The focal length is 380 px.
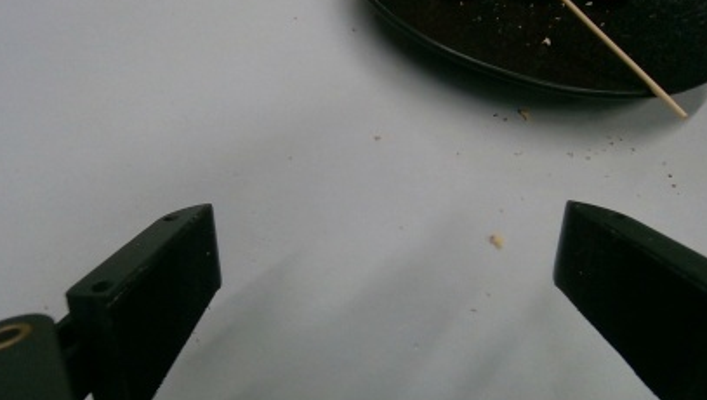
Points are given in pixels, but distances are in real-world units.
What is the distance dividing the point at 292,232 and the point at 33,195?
9.3 centimetres

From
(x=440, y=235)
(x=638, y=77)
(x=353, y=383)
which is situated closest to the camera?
(x=353, y=383)

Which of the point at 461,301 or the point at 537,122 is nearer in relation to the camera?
the point at 461,301

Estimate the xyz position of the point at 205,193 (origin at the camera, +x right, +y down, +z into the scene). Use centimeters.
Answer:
(-5.4, -0.2, 13.7)

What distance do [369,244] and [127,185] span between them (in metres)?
0.091

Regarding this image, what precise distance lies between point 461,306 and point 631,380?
0.174 ft

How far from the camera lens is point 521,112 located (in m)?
0.175

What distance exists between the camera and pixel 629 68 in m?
0.174

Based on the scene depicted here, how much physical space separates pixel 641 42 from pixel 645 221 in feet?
0.355

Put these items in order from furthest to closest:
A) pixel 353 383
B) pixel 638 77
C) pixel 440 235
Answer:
pixel 638 77
pixel 440 235
pixel 353 383

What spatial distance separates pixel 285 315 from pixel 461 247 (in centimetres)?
6.4

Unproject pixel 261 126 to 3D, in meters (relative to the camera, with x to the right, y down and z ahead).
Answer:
(-0.039, -0.031, 0.157)

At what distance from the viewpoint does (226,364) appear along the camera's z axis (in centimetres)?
10.7

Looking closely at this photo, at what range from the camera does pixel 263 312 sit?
11.5 centimetres

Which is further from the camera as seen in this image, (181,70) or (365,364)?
(181,70)

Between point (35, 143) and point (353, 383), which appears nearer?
point (353, 383)

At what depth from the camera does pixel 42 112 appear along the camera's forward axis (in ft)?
0.498

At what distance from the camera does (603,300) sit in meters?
0.080

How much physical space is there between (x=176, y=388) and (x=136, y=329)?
53 millimetres

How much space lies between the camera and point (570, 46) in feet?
0.626

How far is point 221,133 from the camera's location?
0.503 ft

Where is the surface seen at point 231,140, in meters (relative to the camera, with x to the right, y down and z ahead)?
(-0.049, -0.024, 0.152)

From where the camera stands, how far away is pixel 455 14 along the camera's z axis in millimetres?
197
